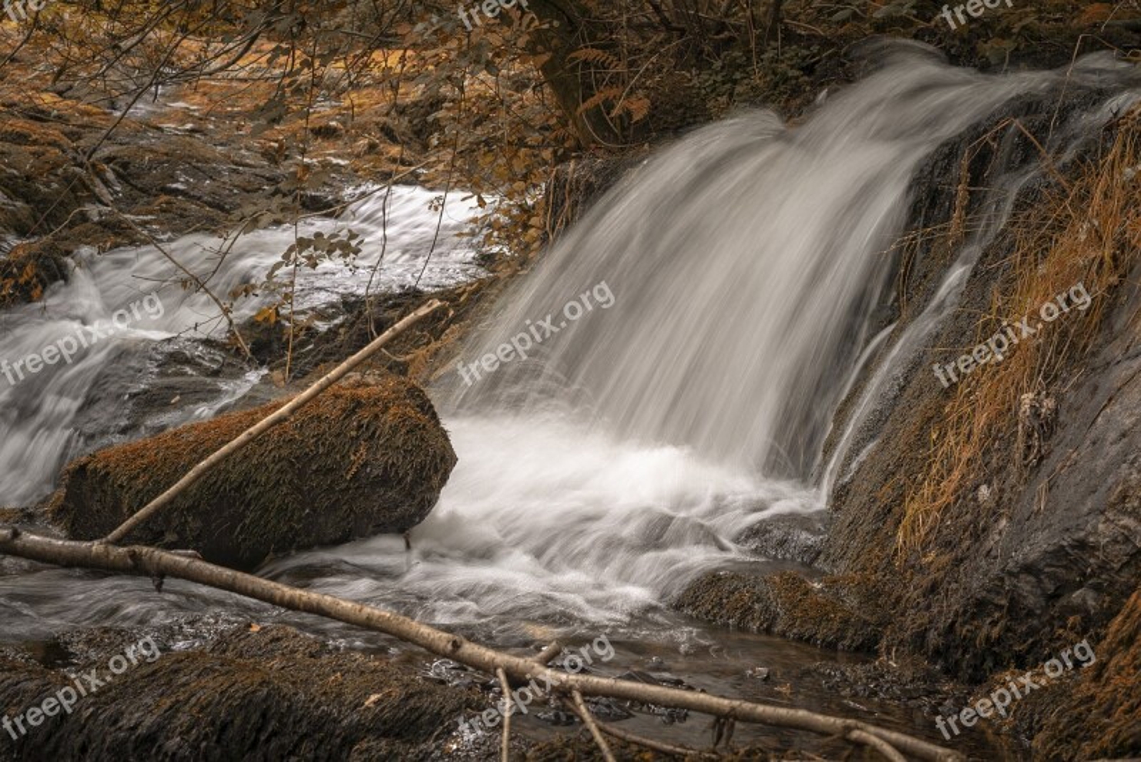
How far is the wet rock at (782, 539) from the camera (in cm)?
489.5
